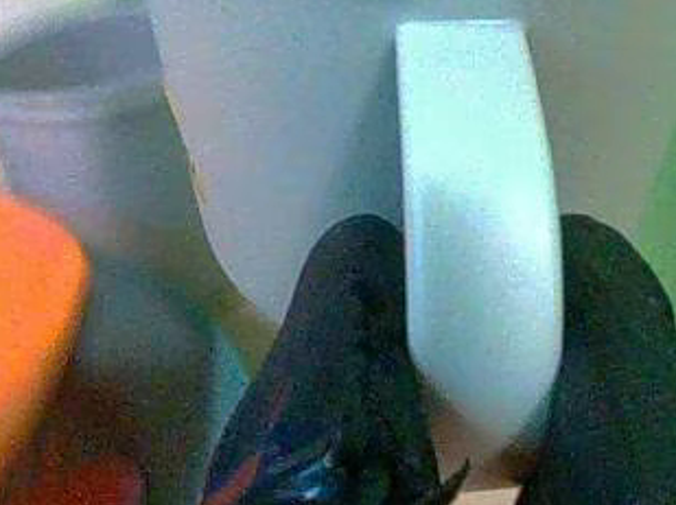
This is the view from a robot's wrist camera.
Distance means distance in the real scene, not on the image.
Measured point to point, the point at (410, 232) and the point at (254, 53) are 3.3 centimeters apart.
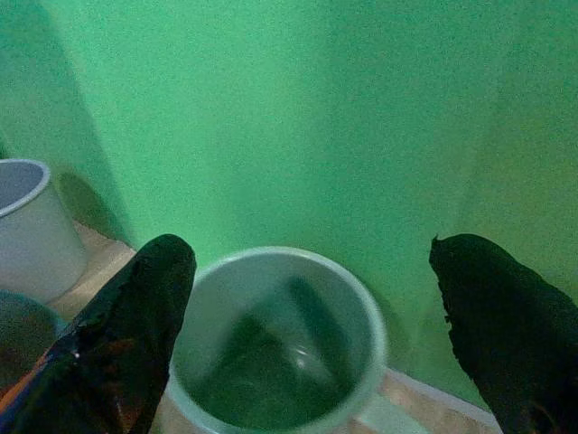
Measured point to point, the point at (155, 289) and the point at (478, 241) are 7.4 centimeters apart.
